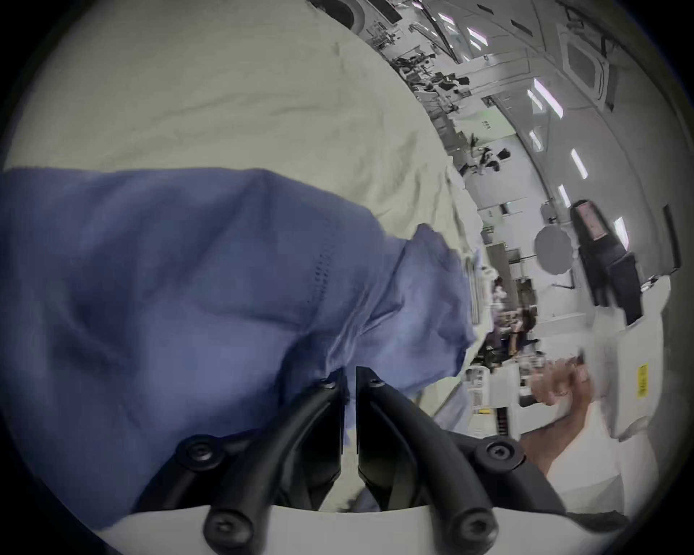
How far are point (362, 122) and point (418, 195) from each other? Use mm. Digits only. 134
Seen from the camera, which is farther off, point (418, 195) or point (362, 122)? point (418, 195)
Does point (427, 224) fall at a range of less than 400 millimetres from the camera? Yep
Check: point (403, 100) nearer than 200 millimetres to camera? Nope
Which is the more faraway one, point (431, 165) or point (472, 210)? point (472, 210)
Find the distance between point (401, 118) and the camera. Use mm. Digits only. 319
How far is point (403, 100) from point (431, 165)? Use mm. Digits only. 229
